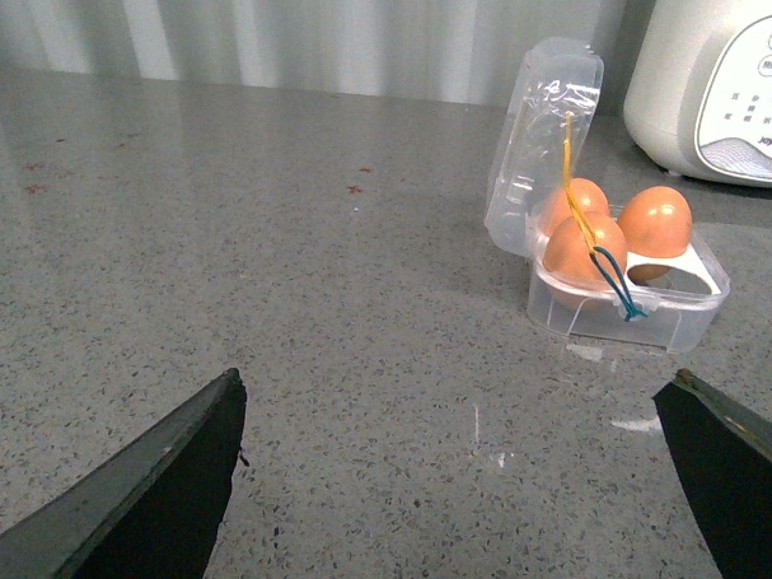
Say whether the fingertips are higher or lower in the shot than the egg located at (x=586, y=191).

lower

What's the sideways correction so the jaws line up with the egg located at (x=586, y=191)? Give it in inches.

3.8 inches to the right

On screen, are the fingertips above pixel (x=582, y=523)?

yes

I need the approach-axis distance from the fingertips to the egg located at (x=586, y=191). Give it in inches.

8.0 inches

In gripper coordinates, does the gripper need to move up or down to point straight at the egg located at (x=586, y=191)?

down

